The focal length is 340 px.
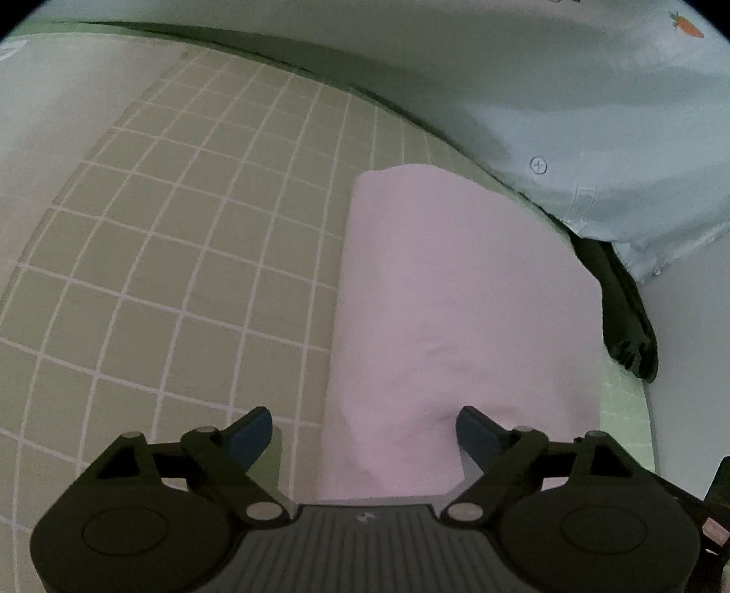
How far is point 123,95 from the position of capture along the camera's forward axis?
0.188 metres

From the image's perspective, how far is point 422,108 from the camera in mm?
384

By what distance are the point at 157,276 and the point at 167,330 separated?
0.115 feet

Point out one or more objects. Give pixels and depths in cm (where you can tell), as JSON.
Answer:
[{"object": "green grid mat", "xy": [183, 274], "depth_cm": 17.4}, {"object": "pink garment", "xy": [456, 292]}]

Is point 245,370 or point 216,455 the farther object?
point 245,370

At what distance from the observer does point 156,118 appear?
20.0 cm

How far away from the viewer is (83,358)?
12.6 centimetres

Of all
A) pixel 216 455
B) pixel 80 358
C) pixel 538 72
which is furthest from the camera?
pixel 538 72

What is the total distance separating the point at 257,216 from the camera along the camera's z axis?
21.4 centimetres

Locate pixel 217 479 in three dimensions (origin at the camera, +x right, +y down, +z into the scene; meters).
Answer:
(-0.036, 0.036, 0.068)

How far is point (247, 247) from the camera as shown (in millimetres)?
202

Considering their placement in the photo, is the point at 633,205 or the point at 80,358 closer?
the point at 80,358

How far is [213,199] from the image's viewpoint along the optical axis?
20.2 centimetres

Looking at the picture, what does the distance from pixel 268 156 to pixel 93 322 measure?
184mm

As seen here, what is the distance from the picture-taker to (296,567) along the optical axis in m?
0.043

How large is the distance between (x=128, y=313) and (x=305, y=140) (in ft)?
0.704

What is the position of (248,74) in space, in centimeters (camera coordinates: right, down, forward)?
(-13.1, -27.9, 27.6)

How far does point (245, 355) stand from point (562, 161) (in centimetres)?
54.2
